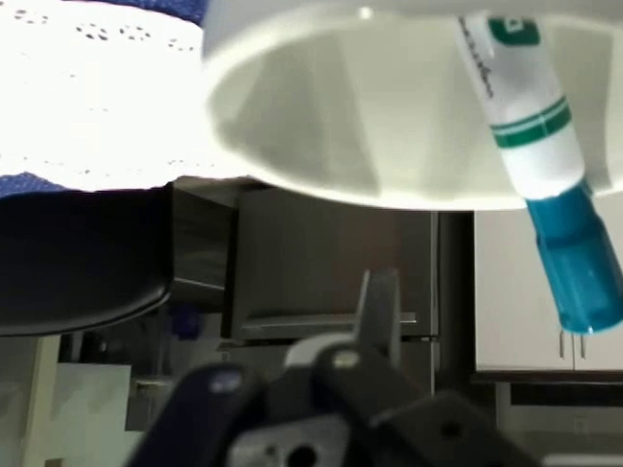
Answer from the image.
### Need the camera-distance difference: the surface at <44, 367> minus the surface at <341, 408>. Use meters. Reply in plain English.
About 4.76 m further away.

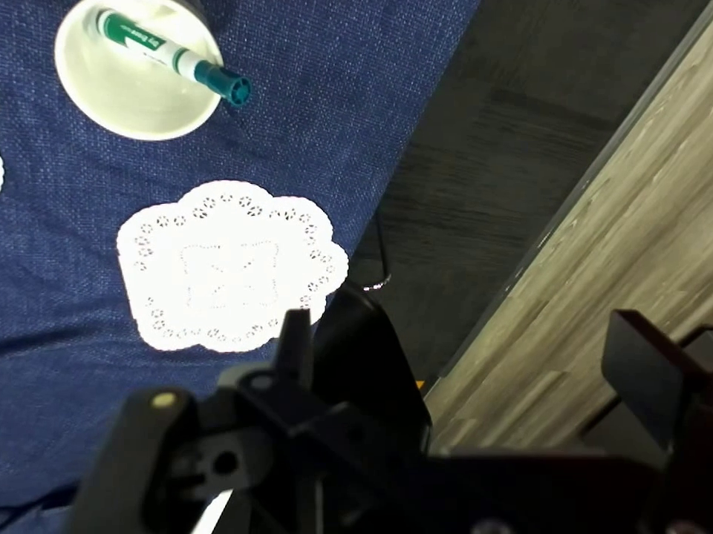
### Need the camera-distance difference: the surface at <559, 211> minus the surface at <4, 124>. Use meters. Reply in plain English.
About 1.39 m further away.

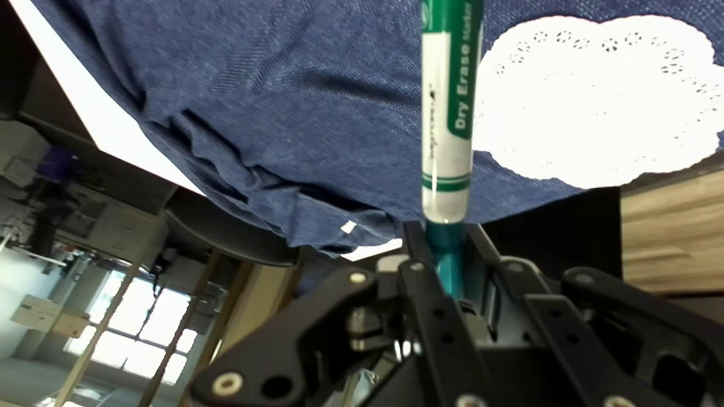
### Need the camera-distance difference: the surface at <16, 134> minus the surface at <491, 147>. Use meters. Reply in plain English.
About 2.65 m further away.

